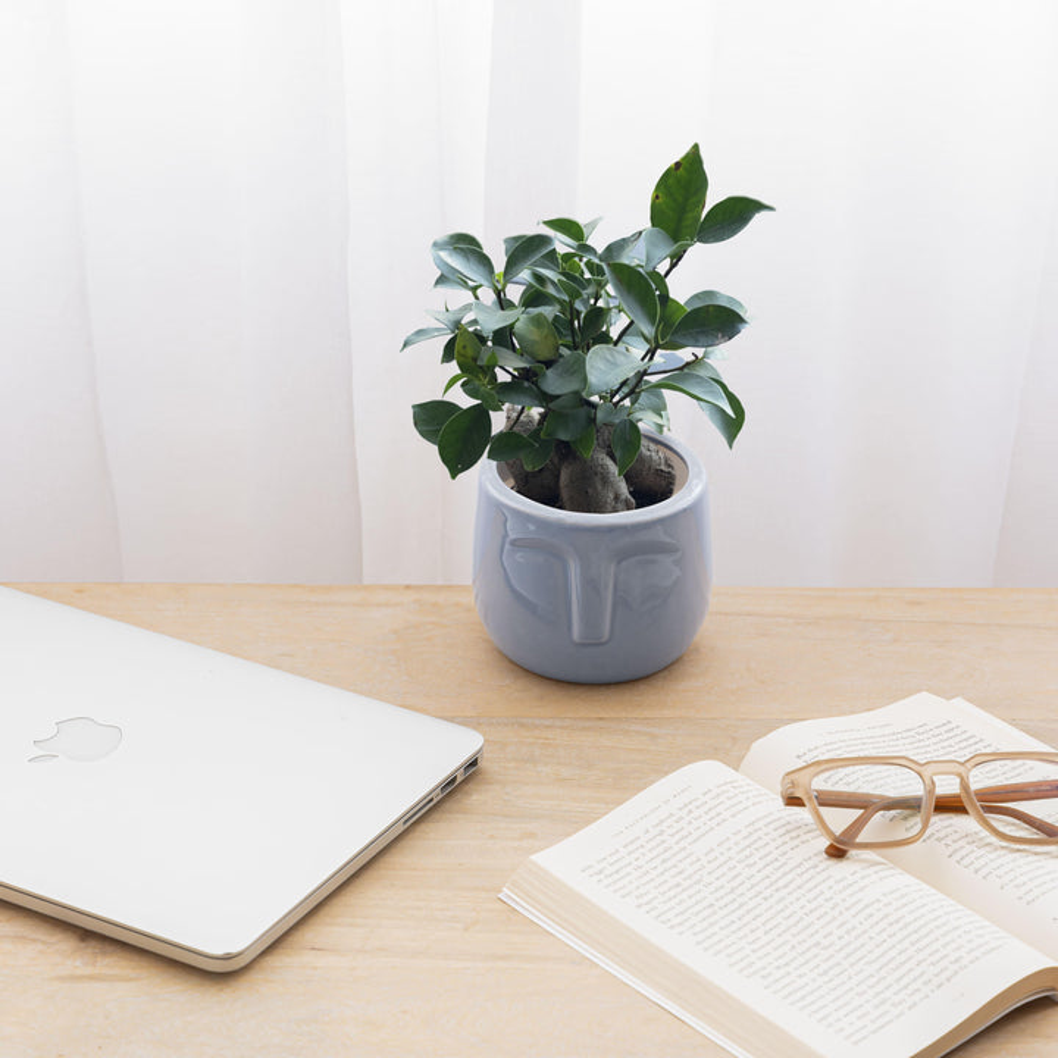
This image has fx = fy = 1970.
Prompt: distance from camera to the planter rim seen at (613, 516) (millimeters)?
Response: Estimated at 996 millimeters.

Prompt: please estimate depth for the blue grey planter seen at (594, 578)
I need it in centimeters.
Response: Close to 100.5 centimeters.

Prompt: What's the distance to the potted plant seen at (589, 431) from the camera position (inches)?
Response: Roughly 38.8 inches.

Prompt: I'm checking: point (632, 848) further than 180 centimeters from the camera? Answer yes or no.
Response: no

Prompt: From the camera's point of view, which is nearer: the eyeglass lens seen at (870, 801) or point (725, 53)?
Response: The nearer one is the eyeglass lens seen at (870, 801).

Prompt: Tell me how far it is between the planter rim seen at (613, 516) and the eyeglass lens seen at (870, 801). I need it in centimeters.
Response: Roughly 19.2 centimeters in a straight line.

